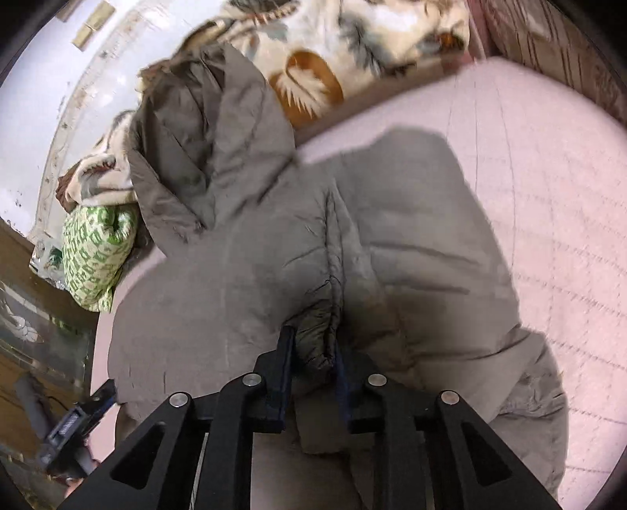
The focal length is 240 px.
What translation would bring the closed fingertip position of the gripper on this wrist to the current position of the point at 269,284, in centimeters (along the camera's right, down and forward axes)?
(-2.4, -2.8, 0.6)

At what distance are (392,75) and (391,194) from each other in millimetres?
278

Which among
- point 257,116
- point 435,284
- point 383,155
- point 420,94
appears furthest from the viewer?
point 420,94

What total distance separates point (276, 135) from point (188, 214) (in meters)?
0.17

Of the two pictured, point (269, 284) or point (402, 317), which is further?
point (269, 284)

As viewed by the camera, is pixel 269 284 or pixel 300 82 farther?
pixel 300 82

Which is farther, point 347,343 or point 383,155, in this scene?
point 383,155

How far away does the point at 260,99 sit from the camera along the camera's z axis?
21.8 centimetres

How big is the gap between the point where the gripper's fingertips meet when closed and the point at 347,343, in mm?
28

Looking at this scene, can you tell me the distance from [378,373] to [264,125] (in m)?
0.26

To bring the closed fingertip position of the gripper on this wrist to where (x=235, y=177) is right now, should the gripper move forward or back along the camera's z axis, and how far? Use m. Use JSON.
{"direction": "forward", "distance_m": 0.123}

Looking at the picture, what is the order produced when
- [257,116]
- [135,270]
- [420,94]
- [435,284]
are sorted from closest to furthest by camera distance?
[435,284] → [257,116] → [420,94] → [135,270]

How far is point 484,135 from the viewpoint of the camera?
0.17 metres

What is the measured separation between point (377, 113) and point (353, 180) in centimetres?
23.2

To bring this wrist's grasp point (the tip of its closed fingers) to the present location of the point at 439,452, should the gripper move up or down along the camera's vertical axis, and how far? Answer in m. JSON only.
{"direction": "down", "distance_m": 0.017}

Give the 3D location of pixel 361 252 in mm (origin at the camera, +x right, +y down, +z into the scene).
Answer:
(28, -10, 129)

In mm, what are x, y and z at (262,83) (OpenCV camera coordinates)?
(-54, -214, 212)

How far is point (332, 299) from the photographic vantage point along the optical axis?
11.7 centimetres

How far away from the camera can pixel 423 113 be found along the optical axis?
23.4 centimetres

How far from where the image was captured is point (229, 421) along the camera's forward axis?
55mm

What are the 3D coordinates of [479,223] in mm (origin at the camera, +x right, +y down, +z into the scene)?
(89, -24, 101)

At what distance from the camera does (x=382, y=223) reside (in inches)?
4.96

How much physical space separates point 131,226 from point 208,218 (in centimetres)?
26.9

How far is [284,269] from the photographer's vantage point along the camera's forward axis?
13.6 cm

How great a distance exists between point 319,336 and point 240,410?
0.05m

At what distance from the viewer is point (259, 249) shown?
15.5 cm

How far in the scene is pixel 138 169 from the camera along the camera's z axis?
25.3 centimetres
